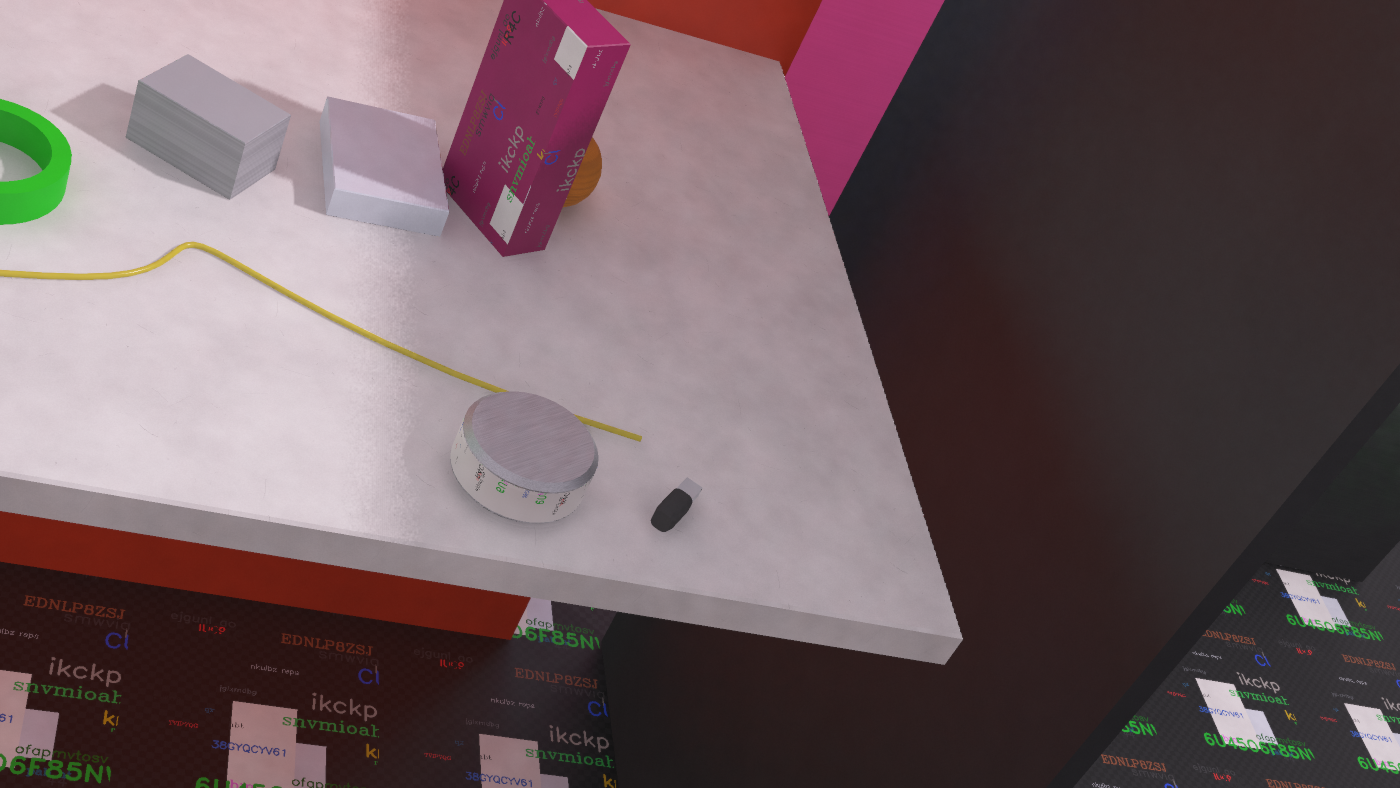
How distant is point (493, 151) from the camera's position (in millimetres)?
1214

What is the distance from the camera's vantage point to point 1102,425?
49.26 inches

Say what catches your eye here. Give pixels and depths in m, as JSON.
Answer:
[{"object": "can", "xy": [524, 457], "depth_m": 1.029}]

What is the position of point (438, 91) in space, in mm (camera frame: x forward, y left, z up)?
(1359, 203, 235)

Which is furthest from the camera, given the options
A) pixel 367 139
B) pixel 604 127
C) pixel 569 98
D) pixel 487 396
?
pixel 604 127

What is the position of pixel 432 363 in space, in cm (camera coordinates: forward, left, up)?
(111.0, 17.0, 1.9)

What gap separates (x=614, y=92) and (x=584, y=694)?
889 mm

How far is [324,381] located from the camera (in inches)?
41.90

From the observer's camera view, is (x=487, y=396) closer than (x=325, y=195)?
Yes

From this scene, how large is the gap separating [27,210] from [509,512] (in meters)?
0.35

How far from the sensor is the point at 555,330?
1191mm

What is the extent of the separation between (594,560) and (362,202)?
31.8cm

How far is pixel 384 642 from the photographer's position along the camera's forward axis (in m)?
2.04

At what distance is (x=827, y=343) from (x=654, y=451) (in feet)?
0.74

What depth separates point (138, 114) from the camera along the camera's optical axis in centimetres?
115.2

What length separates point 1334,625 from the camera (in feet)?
9.29

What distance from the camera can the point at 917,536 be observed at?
3.859 feet

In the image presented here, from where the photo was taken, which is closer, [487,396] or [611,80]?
[487,396]
